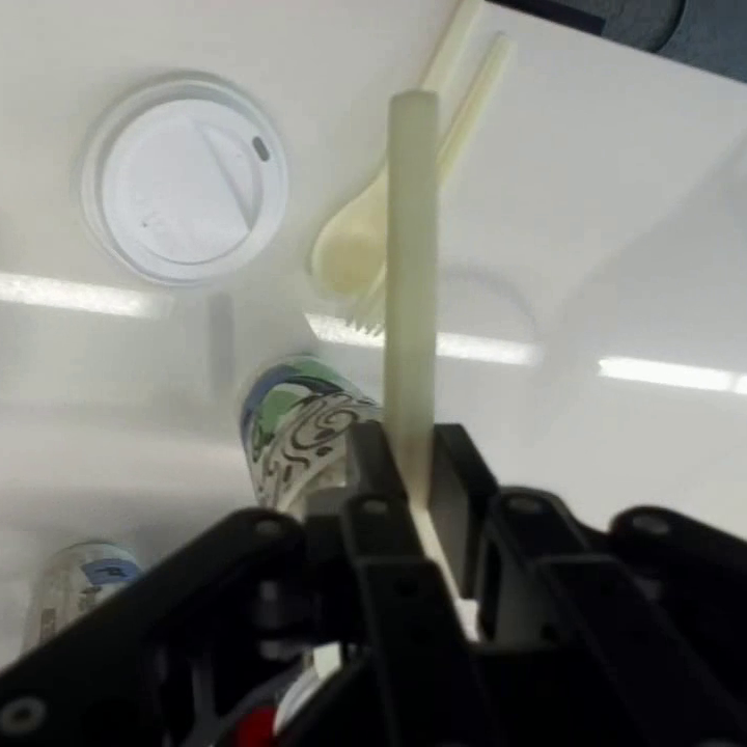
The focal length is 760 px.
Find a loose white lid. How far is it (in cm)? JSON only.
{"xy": [186, 182], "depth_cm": 31.7}
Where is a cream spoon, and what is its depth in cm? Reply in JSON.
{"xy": [353, 244], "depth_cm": 36.1}
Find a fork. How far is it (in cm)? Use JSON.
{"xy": [474, 108], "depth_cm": 35.5}
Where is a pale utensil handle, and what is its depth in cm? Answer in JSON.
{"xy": [413, 270], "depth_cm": 15.9}
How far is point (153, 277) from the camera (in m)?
0.34
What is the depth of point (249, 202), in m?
0.33
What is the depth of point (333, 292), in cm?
36.8
